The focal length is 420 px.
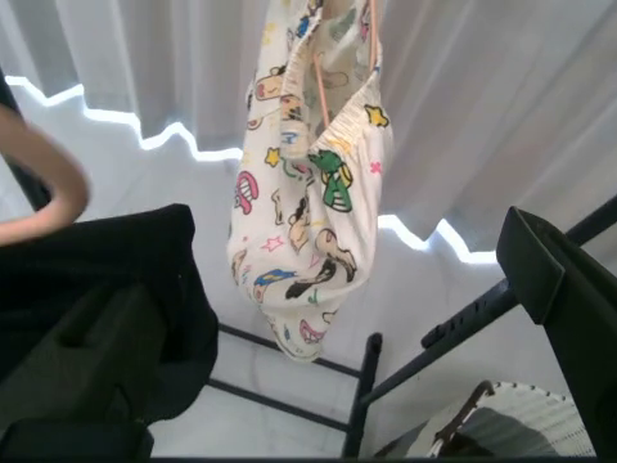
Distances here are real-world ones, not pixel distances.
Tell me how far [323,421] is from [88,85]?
3.889 ft

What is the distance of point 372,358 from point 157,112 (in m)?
0.981

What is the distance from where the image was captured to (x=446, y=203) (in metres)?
1.123

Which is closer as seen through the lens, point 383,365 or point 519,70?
point 519,70

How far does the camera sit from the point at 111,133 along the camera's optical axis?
4.528 ft

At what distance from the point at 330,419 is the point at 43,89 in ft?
4.439

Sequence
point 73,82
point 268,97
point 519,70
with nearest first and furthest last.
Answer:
point 268,97 < point 519,70 < point 73,82

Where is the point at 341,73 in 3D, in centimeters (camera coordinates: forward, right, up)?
(35.5, 2.9, 13.6)

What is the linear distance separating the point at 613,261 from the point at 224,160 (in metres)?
1.193

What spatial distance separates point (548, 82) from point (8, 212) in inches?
55.30

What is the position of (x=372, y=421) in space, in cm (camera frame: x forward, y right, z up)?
(110.1, 17.2, -50.7)

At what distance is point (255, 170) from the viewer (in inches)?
20.55

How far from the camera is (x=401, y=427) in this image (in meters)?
1.104

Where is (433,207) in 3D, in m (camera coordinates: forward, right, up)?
(1.151, 0.352, 0.068)

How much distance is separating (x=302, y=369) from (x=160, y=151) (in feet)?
2.772

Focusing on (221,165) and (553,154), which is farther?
(221,165)

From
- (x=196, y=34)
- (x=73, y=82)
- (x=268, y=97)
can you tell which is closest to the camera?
(x=268, y=97)

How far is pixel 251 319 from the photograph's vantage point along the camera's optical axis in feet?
3.912

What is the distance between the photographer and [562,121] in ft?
2.758

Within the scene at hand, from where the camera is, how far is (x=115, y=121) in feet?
4.526

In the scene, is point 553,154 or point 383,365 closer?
point 553,154

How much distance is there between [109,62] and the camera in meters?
1.145

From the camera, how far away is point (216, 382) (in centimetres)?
107.7
